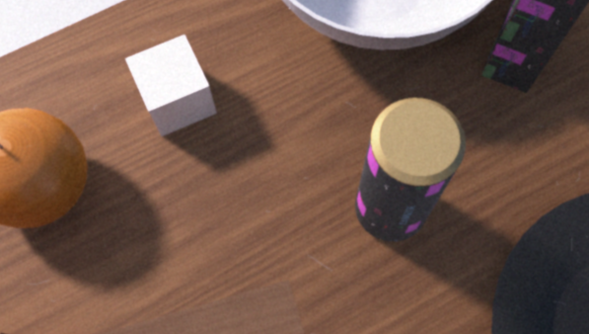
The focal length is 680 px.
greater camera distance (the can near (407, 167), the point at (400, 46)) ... point at (400, 46)
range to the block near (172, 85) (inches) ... 19.2
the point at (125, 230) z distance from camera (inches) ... 19.7
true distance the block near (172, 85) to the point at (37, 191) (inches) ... 4.6
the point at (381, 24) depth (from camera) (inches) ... 21.7
